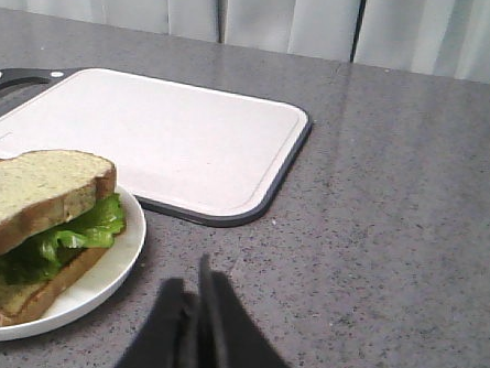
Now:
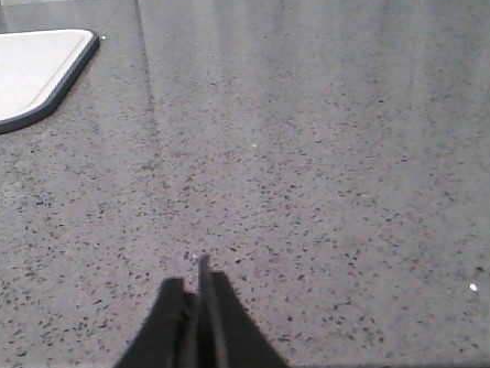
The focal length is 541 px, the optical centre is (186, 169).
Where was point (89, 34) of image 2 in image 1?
[304, 117]
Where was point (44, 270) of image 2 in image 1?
out of view
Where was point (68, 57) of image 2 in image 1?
[283, 145]
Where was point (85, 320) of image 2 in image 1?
out of view
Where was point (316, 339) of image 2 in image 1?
out of view
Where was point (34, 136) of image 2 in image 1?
[247, 239]
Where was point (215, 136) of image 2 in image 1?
[412, 301]
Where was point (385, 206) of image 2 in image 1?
out of view
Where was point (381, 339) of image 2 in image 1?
out of view
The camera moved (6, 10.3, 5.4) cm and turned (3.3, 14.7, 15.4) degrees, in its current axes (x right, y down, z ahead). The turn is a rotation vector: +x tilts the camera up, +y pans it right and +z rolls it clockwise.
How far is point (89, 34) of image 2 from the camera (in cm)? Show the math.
Match in image 1: (304, 117)
Lens distortion: small
Corrected for the turn = (304, 117) rotated by (-3.3, -14.7, -15.4) degrees = (151, 138)
Parallax in y = 138 - 34 = 104 px
Pixels from centre = 138 - 169 = -31 px
Depth = (focal length × move down - pixels from centre × move ahead) / parallax = (541 × 10.3 - (-31) × 5.4) / 104 = (5572.3 - (-167.4)) / 104 = 5739.7 / 104 = 55.2 cm
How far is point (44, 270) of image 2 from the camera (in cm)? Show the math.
Match in image 1: out of view, so can't triangulate
Estimated depth ≈ 24.6 cm
